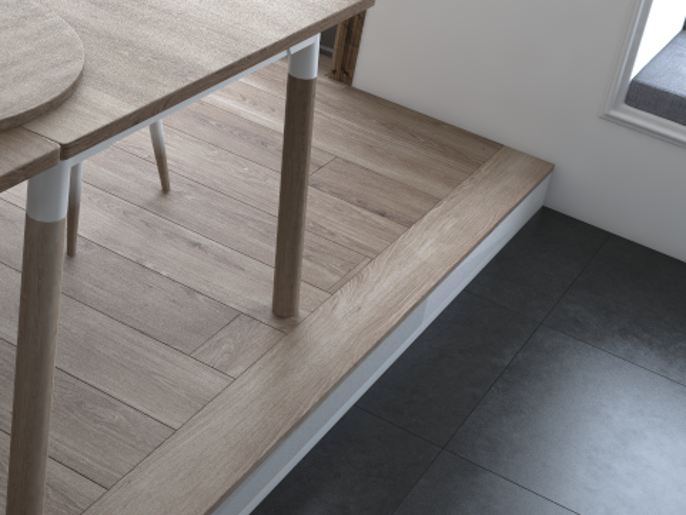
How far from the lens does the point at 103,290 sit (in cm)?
273

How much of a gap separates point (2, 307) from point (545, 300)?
1385 millimetres

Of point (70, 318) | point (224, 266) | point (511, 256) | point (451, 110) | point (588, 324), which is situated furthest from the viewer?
point (451, 110)

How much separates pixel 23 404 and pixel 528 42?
6.66 feet

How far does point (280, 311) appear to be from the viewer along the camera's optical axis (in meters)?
2.76

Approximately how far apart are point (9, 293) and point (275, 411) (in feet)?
2.08

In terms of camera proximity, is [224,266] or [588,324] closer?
[224,266]

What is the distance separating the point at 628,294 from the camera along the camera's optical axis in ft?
11.1

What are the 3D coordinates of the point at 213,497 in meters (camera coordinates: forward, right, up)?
(2.27, -0.22, -0.42)

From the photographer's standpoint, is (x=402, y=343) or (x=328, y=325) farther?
(x=402, y=343)

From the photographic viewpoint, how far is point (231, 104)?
3617 millimetres

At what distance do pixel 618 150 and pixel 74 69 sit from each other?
2060 millimetres

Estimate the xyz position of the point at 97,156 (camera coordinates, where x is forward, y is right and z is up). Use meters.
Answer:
(3.23, -0.63, 0.26)

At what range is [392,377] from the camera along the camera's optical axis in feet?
9.47

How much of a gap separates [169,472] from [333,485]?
0.39m

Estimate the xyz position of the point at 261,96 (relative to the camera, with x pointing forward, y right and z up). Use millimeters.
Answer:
(3702, -241, 476)

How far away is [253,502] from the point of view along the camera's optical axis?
2444 mm

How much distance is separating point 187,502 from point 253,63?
0.77 meters

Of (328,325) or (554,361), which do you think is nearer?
(328,325)

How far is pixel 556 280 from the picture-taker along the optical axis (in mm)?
3371

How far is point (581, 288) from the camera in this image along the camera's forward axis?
335cm

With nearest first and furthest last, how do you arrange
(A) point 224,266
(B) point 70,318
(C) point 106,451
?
(C) point 106,451 → (B) point 70,318 → (A) point 224,266

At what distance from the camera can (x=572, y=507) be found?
262 cm
